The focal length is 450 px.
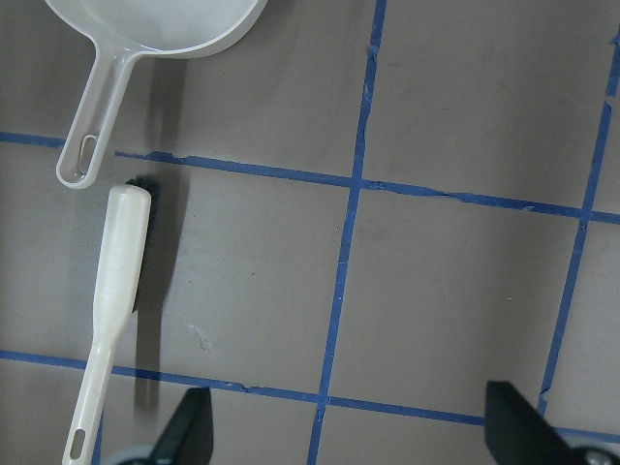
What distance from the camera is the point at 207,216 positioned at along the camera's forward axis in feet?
1.552

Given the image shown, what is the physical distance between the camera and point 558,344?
48.1 centimetres

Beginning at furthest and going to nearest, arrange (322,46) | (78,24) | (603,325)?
(603,325)
(322,46)
(78,24)

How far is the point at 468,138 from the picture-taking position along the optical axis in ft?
1.489

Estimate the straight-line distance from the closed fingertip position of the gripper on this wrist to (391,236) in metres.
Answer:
0.322

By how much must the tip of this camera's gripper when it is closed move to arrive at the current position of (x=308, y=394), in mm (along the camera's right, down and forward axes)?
(-16, 121, 337)

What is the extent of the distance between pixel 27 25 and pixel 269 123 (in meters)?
0.265

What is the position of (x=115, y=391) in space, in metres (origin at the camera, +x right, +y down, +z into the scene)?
(-0.219, 0.178, 0.503)

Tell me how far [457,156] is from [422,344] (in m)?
0.202

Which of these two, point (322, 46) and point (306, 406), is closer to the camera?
point (322, 46)

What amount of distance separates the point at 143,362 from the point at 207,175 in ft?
0.719

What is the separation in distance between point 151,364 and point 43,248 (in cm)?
17.1

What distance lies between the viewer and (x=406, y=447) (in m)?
0.502

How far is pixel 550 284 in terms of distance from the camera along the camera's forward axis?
0.472 metres

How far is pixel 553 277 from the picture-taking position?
471 millimetres

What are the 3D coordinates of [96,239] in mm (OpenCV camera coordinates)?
(-230, 8, 480)

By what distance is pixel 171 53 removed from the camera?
15.71 inches

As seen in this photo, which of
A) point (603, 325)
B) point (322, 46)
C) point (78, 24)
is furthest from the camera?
point (603, 325)

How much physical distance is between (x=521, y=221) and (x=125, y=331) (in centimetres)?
43.8

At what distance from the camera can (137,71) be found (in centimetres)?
45.6

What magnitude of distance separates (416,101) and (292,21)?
0.478ft

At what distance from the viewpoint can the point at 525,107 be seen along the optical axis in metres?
0.448

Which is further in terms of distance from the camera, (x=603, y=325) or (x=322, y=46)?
(x=603, y=325)

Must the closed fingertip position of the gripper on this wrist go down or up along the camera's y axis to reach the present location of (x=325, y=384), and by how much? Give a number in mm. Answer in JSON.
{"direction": "down", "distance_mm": 109}

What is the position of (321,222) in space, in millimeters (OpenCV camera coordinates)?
(9, -11, 470)

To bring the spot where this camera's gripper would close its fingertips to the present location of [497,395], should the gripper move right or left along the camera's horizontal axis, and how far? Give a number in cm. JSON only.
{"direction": "right", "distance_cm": 4.4}
